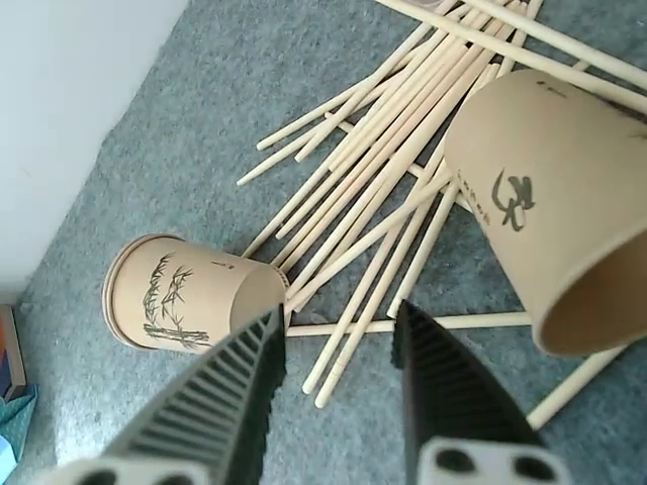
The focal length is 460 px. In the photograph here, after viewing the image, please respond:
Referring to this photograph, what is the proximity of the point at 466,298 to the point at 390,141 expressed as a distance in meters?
0.094

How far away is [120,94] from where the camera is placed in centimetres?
45.8

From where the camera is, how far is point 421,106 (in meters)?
0.242

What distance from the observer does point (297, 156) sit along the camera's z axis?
10.91 inches

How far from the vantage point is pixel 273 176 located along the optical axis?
31.1 centimetres

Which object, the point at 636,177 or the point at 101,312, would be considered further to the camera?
the point at 101,312

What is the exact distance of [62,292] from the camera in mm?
465

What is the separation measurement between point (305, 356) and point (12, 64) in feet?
1.198

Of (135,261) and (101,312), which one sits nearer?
(135,261)

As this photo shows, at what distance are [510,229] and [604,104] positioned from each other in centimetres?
5.5

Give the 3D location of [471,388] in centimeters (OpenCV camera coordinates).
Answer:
(3.1, 3.0, 9.4)

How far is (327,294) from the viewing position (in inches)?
10.29

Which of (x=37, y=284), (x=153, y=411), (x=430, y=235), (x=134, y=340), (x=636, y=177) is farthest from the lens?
(x=37, y=284)

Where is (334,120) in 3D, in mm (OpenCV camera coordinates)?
(7, -74, 274)

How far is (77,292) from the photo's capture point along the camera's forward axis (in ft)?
1.460

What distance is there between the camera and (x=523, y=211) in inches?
5.52

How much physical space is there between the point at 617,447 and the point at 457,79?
176 millimetres

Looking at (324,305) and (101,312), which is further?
(101,312)

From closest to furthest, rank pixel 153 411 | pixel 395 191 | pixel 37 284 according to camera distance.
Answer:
pixel 153 411 → pixel 395 191 → pixel 37 284

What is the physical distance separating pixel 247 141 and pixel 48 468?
341mm

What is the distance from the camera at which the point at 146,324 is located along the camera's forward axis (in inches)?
10.09

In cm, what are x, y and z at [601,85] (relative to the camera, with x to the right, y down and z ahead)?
(11.6, -6.6, 19.0)

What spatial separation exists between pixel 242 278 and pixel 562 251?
156 mm
